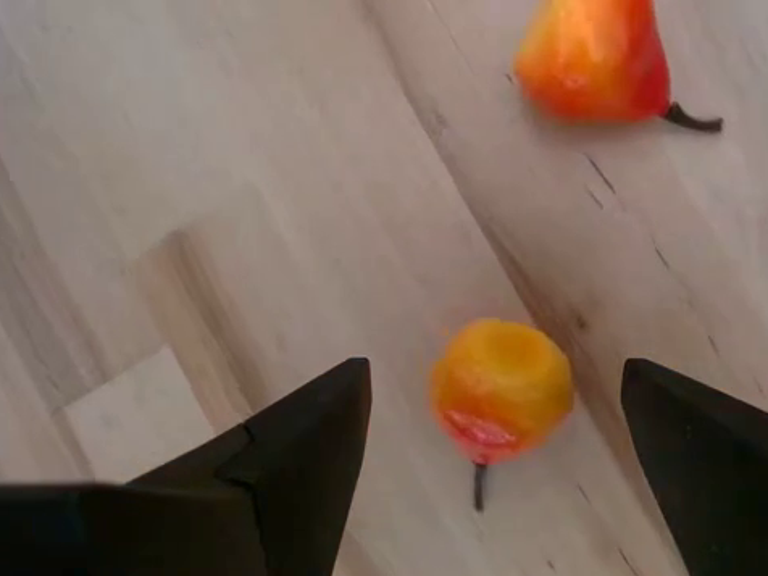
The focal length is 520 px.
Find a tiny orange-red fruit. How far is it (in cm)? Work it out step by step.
Location: (500, 388)
Edge pixels: (440, 358), (536, 444)
Size in pixels = √((536 - 440)² + (444 - 358)²) = 129 px
Actual size ≈ 2.7 cm
Depth = focal length × actual size / size in pixels = 520 × 2.7 / 129 = 10.9 cm
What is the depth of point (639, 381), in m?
0.099
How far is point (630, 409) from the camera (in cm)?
10.5
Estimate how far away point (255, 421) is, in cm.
7.6
